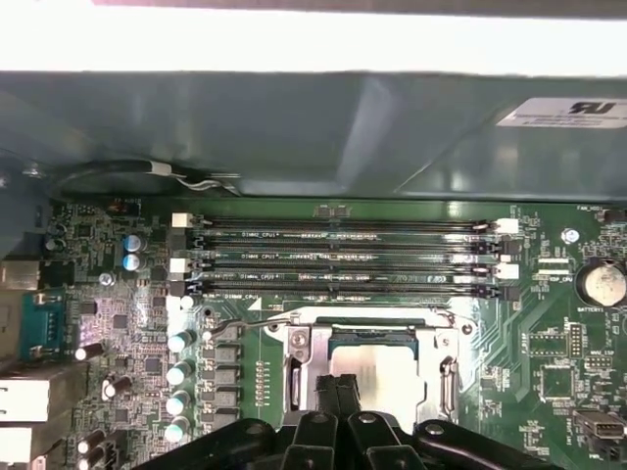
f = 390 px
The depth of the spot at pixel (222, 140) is 12.0 cm.
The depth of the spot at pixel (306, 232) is 19.2 cm.
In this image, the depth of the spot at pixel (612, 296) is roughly 18.6 cm.
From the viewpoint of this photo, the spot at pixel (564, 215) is 19.4 cm away.
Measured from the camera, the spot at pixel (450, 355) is 18.5 cm away.
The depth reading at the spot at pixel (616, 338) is 19.2 cm.
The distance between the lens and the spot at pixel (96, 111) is 9.6 cm.
